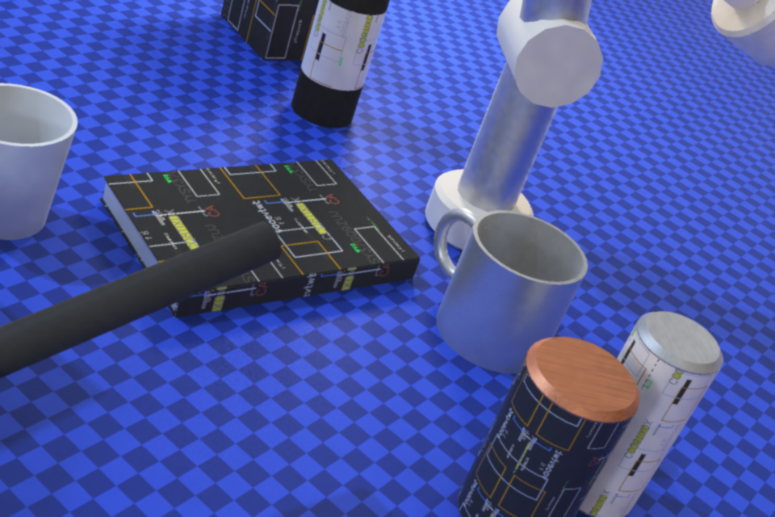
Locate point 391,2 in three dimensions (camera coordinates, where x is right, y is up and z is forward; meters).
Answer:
(0.004, 0.313, 1.274)

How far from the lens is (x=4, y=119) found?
71.3 cm

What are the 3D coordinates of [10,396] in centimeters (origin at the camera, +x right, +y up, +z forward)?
(-21.5, -7.9, 59.5)

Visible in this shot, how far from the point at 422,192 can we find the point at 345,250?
0.166m

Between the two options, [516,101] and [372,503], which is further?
[516,101]

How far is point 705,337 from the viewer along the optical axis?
0.607 m

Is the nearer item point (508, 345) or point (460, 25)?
point (508, 345)

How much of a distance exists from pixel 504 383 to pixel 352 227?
17.0 centimetres

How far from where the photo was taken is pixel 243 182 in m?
0.810

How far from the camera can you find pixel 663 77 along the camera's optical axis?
4.414ft

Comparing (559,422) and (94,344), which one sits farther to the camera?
(94,344)

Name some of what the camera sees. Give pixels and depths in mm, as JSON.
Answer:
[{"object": "mug", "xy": [499, 296], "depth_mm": 712}]

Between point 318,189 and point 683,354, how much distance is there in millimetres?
350

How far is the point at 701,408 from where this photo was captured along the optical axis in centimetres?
78.3

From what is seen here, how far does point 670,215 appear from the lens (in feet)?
3.377

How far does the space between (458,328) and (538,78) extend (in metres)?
0.196

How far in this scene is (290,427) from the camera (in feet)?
2.099

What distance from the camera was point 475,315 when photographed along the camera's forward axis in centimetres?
72.9
